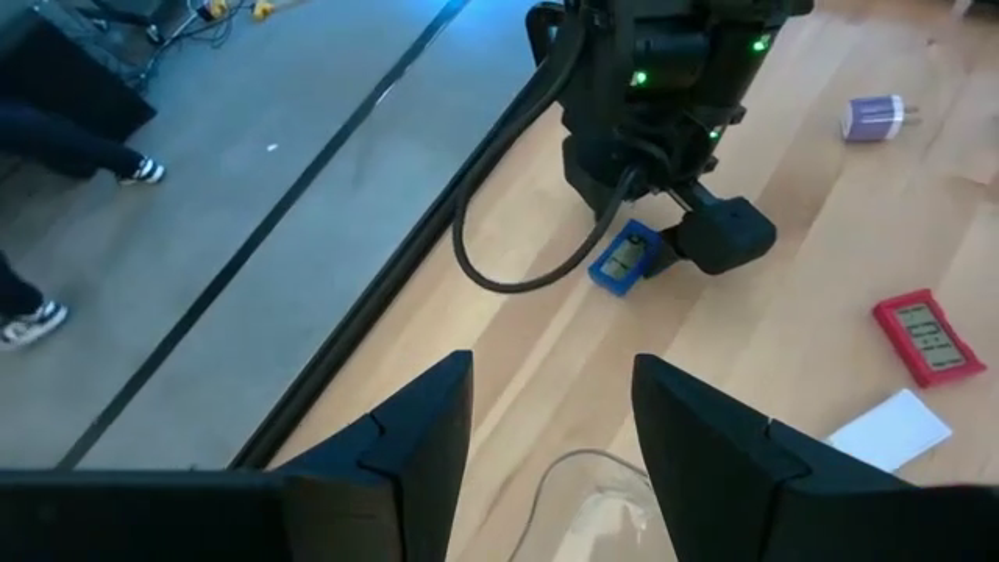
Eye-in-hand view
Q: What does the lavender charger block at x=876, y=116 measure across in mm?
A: 34 millimeters.
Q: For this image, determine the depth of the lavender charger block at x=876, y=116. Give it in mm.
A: 408 millimeters.
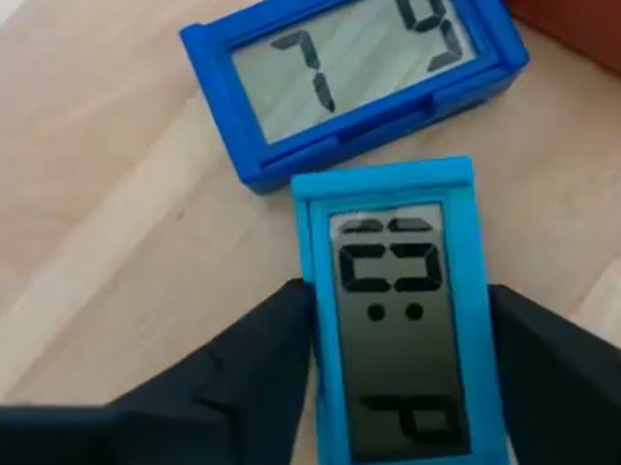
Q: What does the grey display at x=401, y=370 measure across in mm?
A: 21 millimeters.
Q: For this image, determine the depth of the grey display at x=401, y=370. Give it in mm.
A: 94 millimeters.
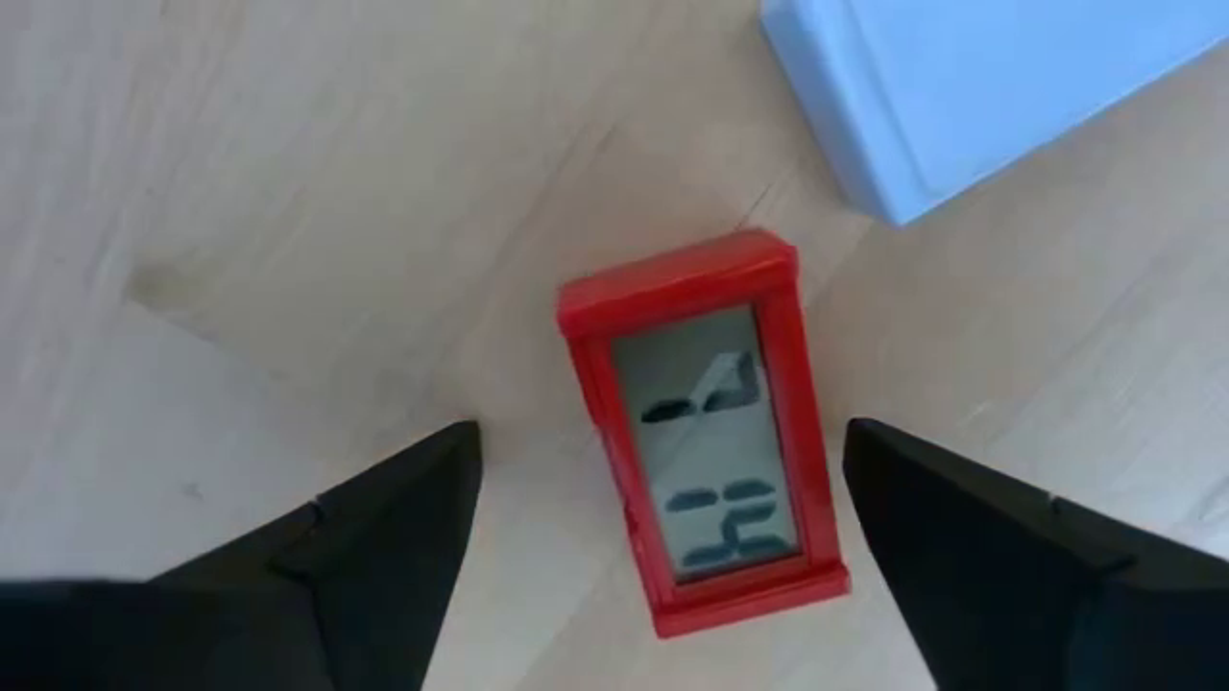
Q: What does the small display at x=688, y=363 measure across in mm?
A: 20 millimeters.
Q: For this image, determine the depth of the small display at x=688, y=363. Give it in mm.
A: 86 millimeters.
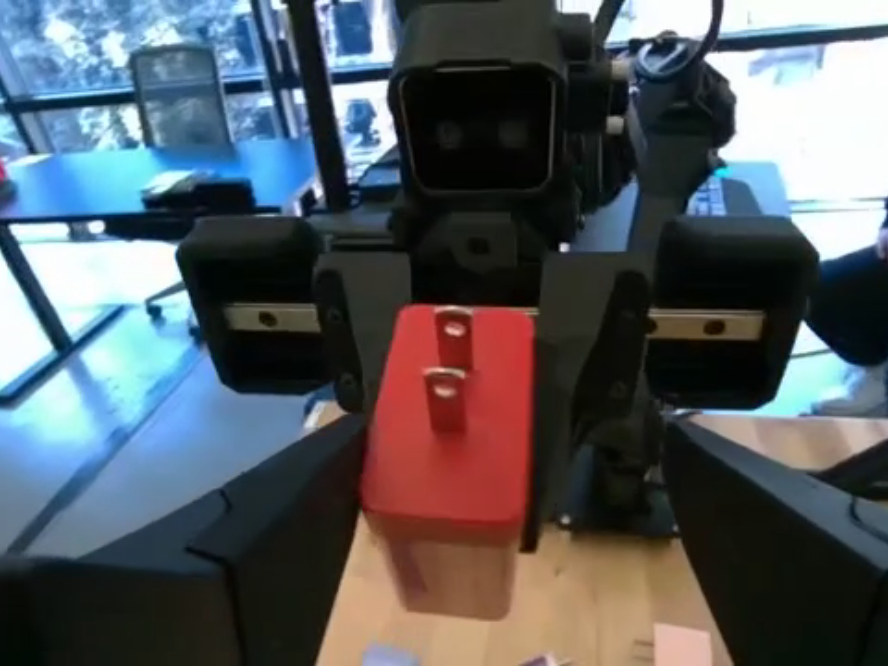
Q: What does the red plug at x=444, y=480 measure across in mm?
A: 27 millimeters.
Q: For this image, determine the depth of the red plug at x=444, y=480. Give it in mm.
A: 99 millimeters.
